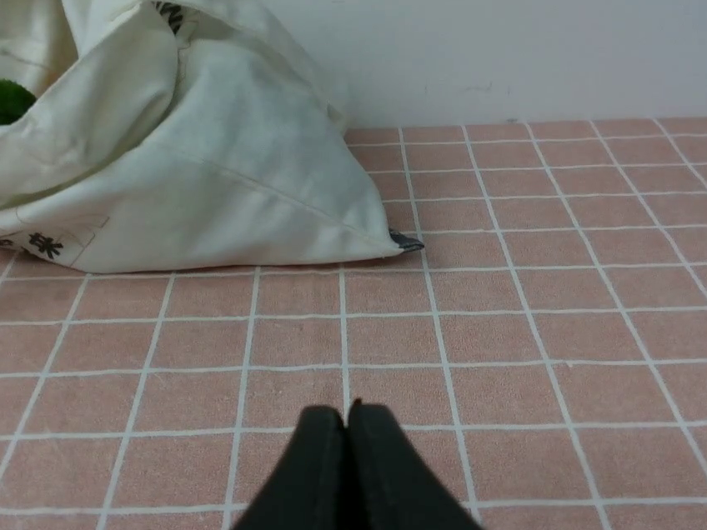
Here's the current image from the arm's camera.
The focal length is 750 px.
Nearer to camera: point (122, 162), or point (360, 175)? Point (122, 162)
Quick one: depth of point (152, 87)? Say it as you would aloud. Thirty-seven centimetres
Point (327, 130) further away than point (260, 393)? Yes
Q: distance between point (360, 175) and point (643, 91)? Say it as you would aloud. Twenty-nine centimetres
